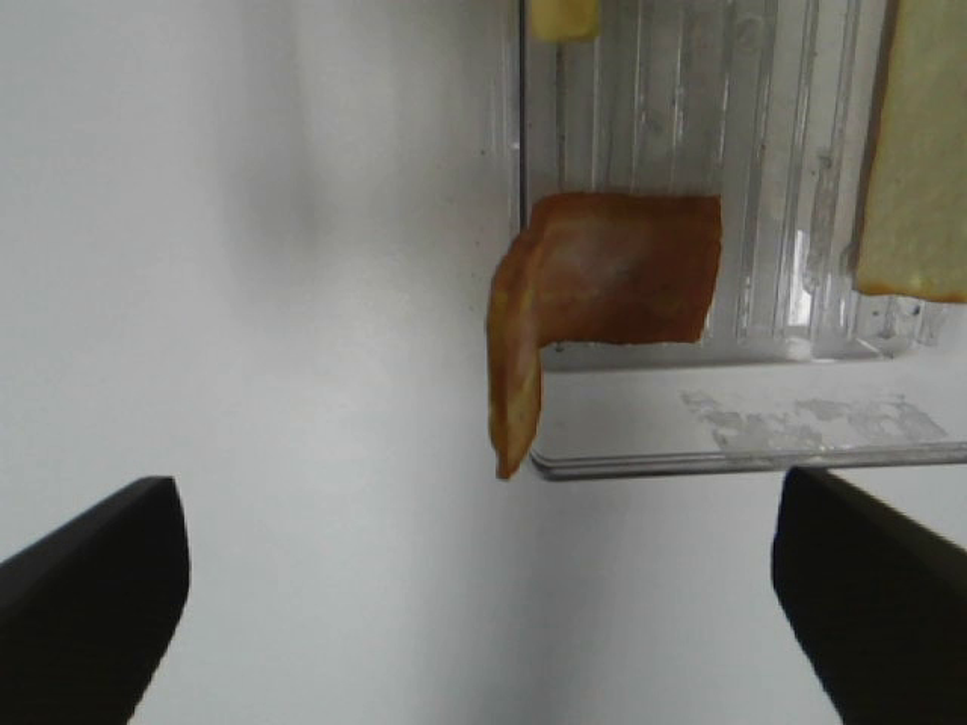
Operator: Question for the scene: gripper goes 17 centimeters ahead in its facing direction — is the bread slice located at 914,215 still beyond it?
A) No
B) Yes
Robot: A
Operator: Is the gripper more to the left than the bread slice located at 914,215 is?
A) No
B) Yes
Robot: B
